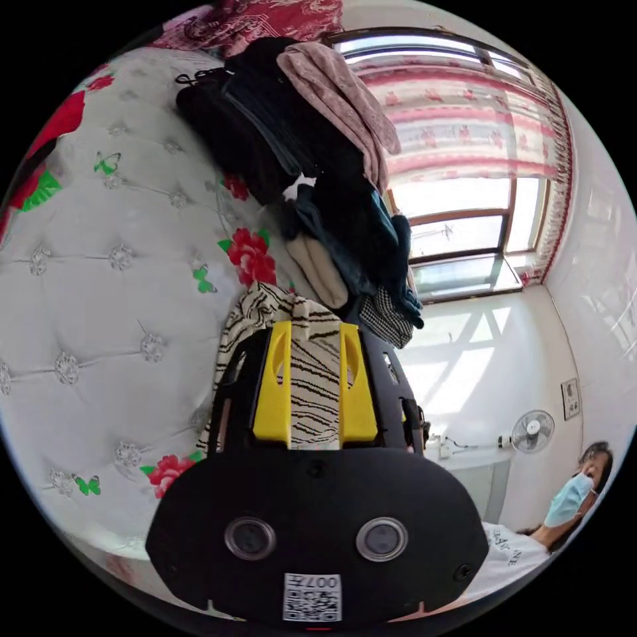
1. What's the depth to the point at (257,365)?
3.3 inches
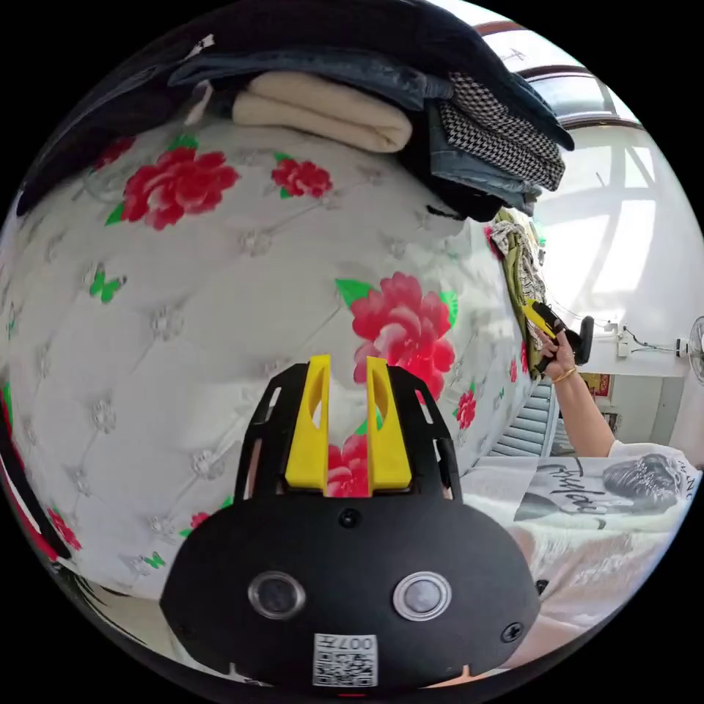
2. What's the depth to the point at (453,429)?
13.8 inches
